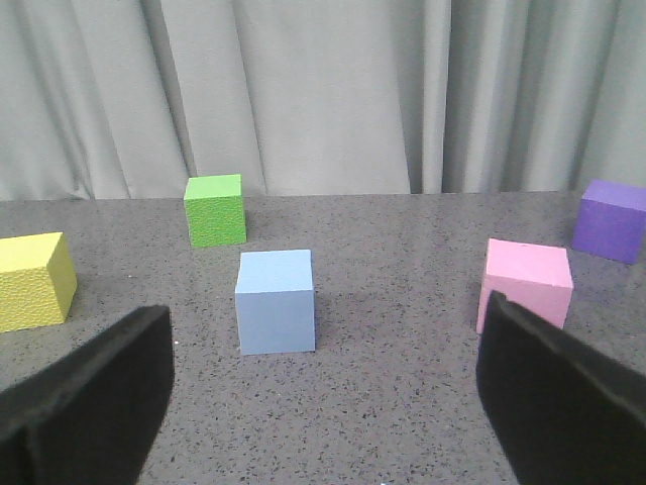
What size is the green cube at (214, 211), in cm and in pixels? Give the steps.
True span ≈ 8.0 cm
Endpoints: (211, 176), (218, 245)
Apparent span = √((218 - 211)² + (245 - 176)²) = 69 px
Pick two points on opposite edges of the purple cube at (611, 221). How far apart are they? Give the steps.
True span ≈ 7.9 cm
Endpoints: (604, 257), (619, 184)
Apparent span = √((619 - 604)² + (257 - 184)²) = 75 px
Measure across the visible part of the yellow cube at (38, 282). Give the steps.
True span ≈ 8.2 cm
Endpoints: (38, 234), (38, 325)
Apparent span = 325 - 234 = 91 px
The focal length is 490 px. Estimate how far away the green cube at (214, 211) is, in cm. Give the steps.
Distance = focal length × true span / apparent span = 490 × 8.0 / 69 = 56.8 cm
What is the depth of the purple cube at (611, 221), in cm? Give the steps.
Distance = focal length × true span / apparent span = 490 × 7.9 / 75 = 51.6 cm
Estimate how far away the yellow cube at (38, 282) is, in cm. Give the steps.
Distance = focal length × true span / apparent span = 490 × 8.2 / 91 = 44.2 cm
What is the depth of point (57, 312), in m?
0.437
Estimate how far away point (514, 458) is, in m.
0.091
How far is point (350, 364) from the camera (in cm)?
38.8
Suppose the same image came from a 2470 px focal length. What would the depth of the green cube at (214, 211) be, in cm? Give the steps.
Distance = focal length × true span / apparent span = 2470 × 8.0 / 69 = 286.4 cm
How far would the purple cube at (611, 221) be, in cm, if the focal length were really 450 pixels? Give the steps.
Distance = focal length × true span / apparent span = 450 × 7.9 / 75 = 47.4 cm
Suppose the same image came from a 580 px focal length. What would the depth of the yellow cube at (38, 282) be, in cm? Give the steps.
Distance = focal length × true span / apparent span = 580 × 8.2 / 91 = 52.3 cm
